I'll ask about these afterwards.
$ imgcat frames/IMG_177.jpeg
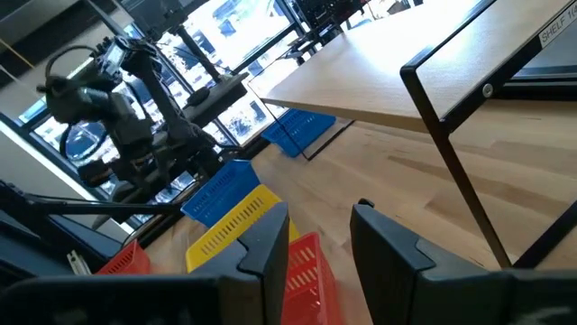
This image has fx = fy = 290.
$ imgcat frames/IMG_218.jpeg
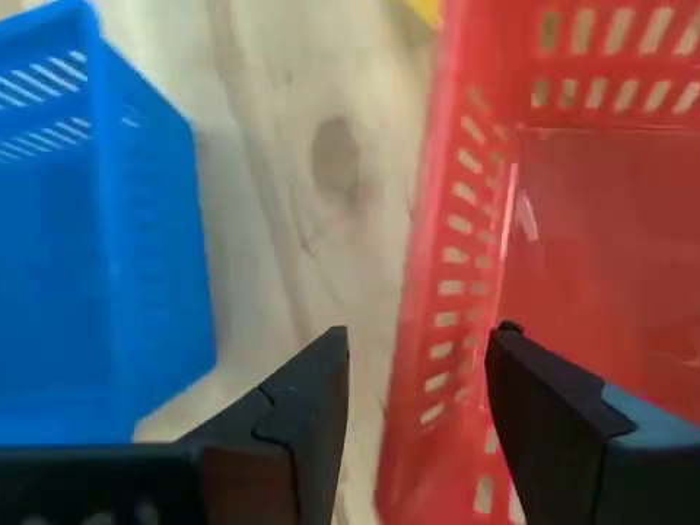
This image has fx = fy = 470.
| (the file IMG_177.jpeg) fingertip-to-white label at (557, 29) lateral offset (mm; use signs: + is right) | 139 |
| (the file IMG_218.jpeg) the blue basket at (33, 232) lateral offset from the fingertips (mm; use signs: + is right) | -144 |
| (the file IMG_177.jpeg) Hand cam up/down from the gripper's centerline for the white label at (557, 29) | up |
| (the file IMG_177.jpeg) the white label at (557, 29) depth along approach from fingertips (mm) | 85 |
